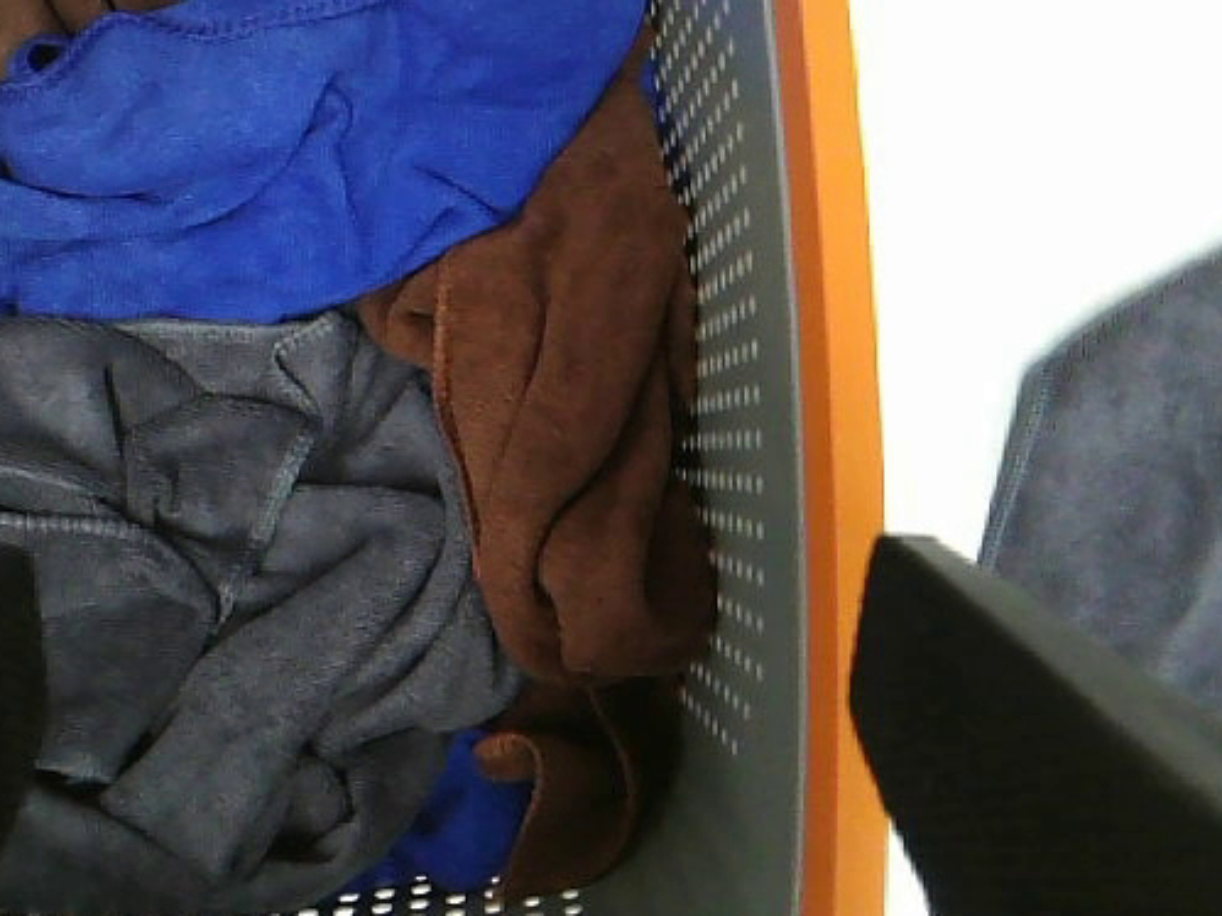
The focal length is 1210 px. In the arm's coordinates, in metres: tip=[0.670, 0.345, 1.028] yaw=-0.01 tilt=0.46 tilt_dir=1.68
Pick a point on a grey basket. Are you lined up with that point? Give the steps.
Grey basket: at (748, 390)
Spot straight below the gripper: (475, 492)
Offset right in the picture ~ 0.065 m
Offset up in the picture ~ 0.029 m
Picture right, in the arm's axes = (cos(yaw), sin(yaw)) = (cos(-0.01), sin(-0.01)) = (1.000, -0.010)
Picture up, in the arm's axes = (-sin(yaw), cos(yaw)) = (0.010, 1.000)
Move = offset right * picture right + offset up * picture up = 0.065 * (1.000, -0.010) + 0.029 * (0.010, 1.000) = (0.065, 0.028) m
Target = tip + move = (0.670, 0.345) + (0.065, 0.028) = (0.735, 0.373) m
Length of the move = sqrt(0.065**2 + 0.028**2) = 0.071 m
Lined up (within 0.02 m)? 0.071 >= 0.02, so no
